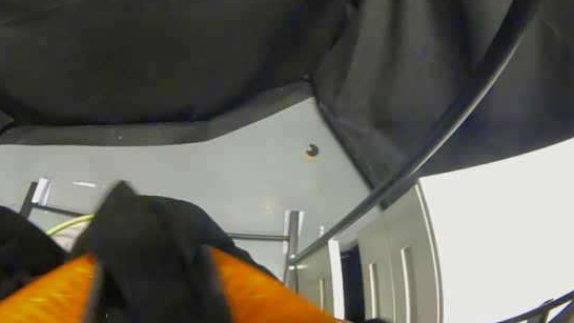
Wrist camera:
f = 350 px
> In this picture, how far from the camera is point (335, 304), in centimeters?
roughly 56.8 centimeters
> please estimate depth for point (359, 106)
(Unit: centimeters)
roughly 105.8 centimeters
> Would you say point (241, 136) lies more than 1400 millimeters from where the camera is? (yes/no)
no
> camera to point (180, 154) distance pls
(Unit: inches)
roughly 40.2 inches
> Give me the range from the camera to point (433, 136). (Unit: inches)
roughly 10.7 inches
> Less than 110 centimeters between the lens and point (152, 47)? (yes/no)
yes
